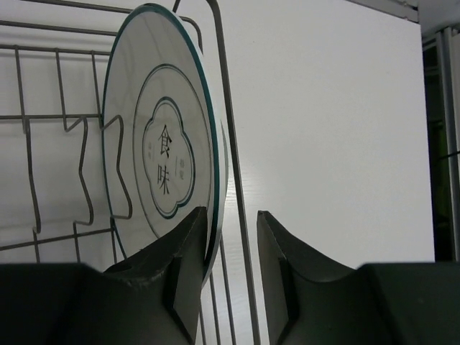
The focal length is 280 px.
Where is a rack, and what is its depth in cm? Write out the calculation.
Position in the image: (82, 118)
Edge pixels: (66, 48), (66, 239)
Size in pixels = 239 − 48 = 191 px
Physical size ≈ 18.4 cm
Depth = focal length × physical size ÷ size in pixels = 280 × 18.4 ÷ 191 = 27.0 cm
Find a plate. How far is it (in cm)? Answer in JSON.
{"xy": [173, 159], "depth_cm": 19.3}
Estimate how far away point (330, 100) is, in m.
0.41
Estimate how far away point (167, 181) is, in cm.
20.2
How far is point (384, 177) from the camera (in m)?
0.45
